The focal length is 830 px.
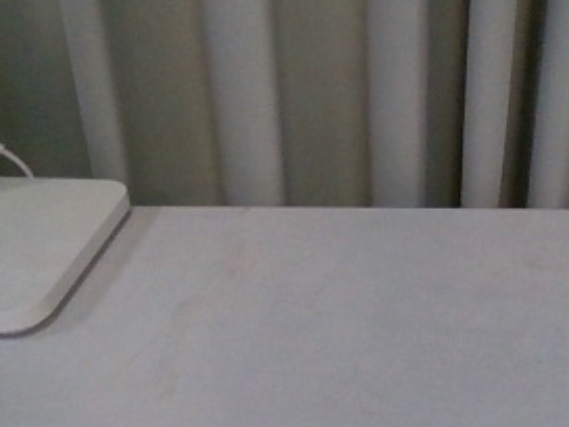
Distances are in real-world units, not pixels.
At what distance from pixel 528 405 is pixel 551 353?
0.139 ft

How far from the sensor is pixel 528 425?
1.119 feet

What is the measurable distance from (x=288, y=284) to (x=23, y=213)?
0.571 feet

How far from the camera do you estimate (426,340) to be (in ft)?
1.316

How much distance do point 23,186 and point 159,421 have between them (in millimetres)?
245

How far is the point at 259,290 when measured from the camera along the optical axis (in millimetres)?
452

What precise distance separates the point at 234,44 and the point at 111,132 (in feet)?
0.342

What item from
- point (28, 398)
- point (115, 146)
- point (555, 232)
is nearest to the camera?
point (28, 398)

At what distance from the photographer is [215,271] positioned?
1.546 feet

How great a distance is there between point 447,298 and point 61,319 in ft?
0.658

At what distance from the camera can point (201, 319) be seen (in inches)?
16.93

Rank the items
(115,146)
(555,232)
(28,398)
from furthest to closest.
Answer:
(115,146)
(555,232)
(28,398)

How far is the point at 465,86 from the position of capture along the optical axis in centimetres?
52.4

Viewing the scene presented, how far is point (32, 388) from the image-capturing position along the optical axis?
38.7 centimetres

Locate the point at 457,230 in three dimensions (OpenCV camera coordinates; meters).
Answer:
(0.107, 0.011, 0.504)

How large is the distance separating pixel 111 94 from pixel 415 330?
0.269m

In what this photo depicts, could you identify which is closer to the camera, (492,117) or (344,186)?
(492,117)

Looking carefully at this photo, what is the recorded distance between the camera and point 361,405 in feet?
1.185

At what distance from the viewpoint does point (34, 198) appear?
1.751ft

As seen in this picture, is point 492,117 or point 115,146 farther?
point 115,146

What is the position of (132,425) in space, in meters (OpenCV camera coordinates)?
(-0.065, 0.092, 0.359)

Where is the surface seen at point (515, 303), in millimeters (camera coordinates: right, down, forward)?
(122, 47, 425)
